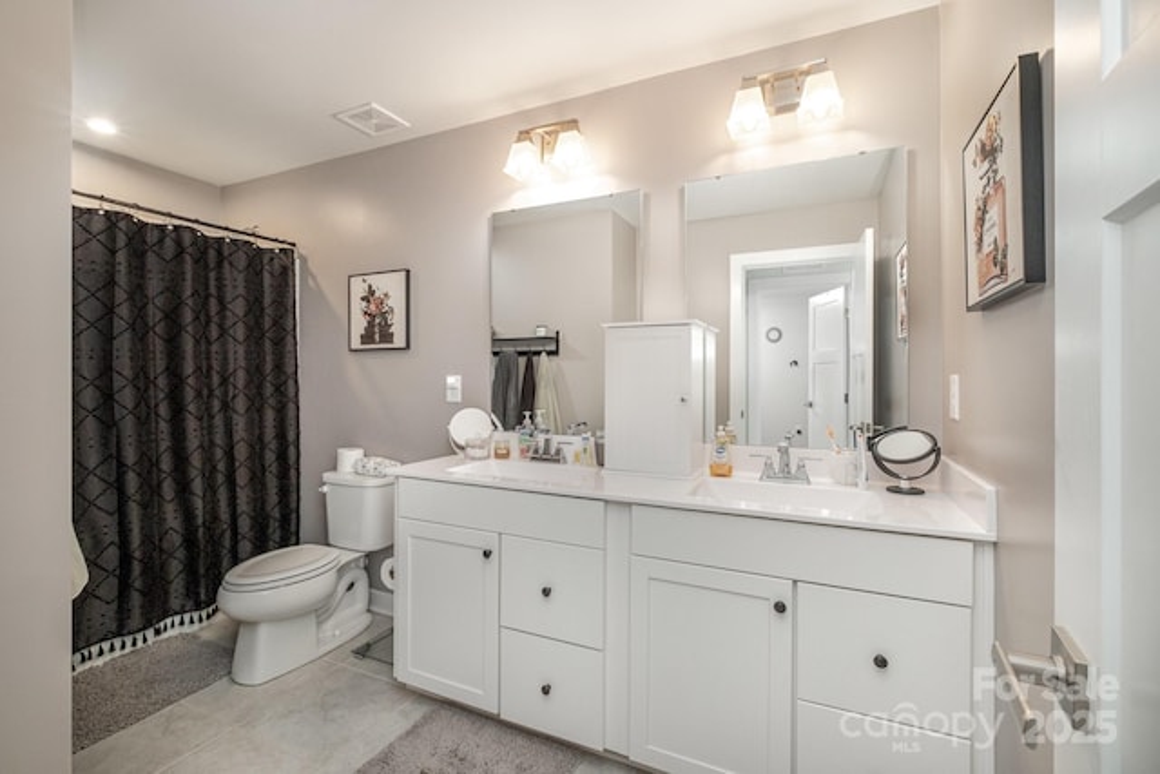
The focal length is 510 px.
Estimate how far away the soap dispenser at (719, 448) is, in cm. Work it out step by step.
Opposite edges: (721, 426), (720, 477)
Physical span ≈ 19.0 cm
Span in the image = √((721 − 720)² + (477 − 426)²) = 51 px
Depth = focal length × physical span / span in the image = 510 × 19.0 / 51 = 190.0 cm
